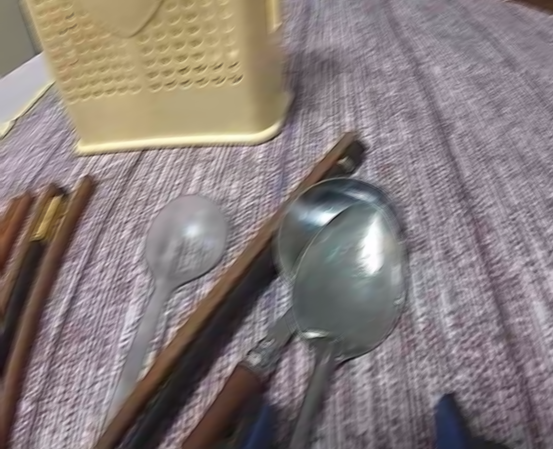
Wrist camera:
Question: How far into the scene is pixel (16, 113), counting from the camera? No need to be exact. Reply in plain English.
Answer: I'd say 35 cm.

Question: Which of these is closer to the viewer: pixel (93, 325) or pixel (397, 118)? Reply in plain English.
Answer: Pixel (93, 325), by the look of it.

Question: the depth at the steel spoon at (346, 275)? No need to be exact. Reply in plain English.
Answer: It's about 14 cm away.

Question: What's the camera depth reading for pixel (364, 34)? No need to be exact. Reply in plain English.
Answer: 35 cm from the camera.

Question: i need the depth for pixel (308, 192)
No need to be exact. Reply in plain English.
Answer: Looks like 16 cm.

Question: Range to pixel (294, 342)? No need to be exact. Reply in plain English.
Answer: Looks like 14 cm.

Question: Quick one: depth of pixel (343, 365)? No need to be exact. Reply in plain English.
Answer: 13 cm or so.

